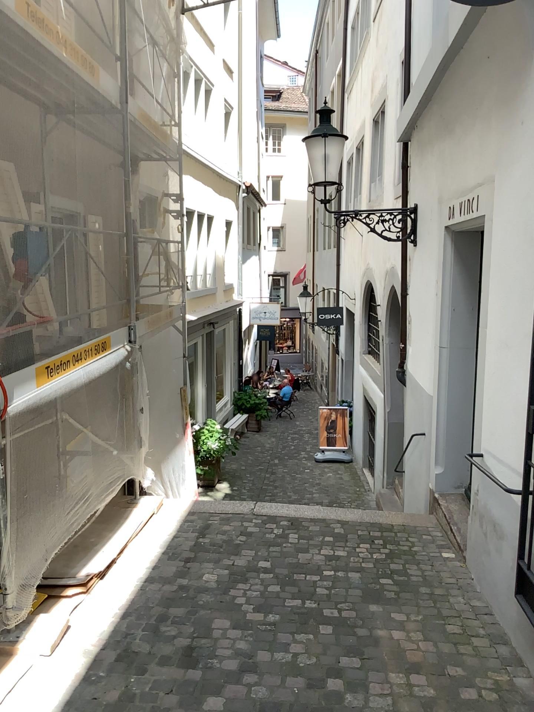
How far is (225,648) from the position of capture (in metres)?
3.01

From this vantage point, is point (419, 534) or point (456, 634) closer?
point (456, 634)

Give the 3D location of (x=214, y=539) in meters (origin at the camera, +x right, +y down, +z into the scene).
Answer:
(-0.43, 1.47, 4.69)

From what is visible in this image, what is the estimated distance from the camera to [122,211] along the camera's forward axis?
4.86 metres

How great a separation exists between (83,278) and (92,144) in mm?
945

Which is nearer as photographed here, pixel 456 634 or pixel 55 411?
pixel 456 634

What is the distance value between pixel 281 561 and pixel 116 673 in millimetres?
1650

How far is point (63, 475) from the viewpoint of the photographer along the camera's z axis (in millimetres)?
3615

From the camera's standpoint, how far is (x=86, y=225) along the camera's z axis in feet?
13.3

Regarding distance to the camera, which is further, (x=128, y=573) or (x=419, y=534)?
(x=419, y=534)

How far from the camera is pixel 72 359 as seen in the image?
3938 mm

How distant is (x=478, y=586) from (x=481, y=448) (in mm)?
871

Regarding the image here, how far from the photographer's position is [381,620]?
3328 millimetres

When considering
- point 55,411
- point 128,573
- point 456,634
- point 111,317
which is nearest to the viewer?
point 456,634

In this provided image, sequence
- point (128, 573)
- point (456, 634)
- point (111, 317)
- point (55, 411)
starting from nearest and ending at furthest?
point (456, 634) → point (55, 411) → point (128, 573) → point (111, 317)

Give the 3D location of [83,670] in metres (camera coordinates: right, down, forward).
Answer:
(-0.86, 1.48, 2.78)

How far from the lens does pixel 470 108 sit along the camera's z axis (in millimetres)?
3816

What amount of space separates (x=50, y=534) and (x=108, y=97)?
3.21 meters

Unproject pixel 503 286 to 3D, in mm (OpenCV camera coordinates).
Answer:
(1344, -385, 3391)

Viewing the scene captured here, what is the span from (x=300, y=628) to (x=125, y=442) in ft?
7.45

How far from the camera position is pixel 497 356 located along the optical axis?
3.48 meters

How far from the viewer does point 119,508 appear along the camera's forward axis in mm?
4676

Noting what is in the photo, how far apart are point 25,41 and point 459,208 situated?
9.82ft
